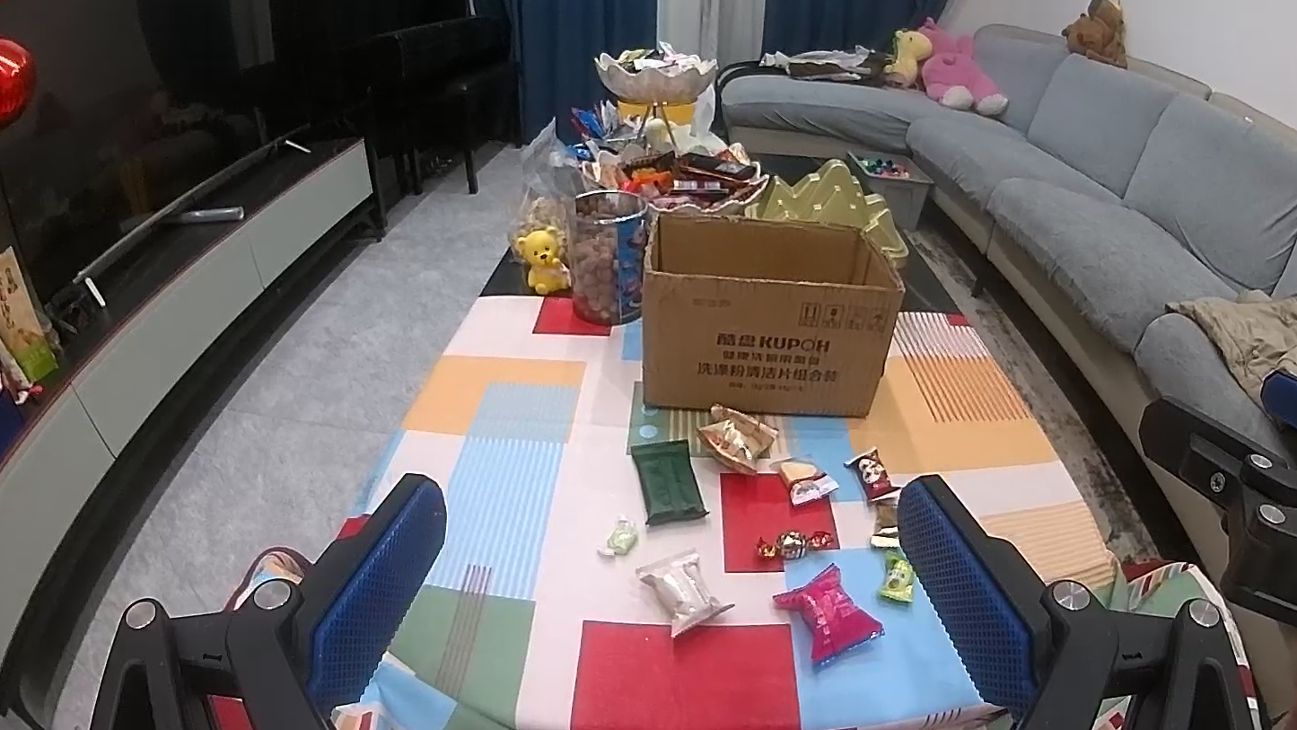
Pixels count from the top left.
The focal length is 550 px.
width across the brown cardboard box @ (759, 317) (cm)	22.9
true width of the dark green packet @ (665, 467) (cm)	4.7
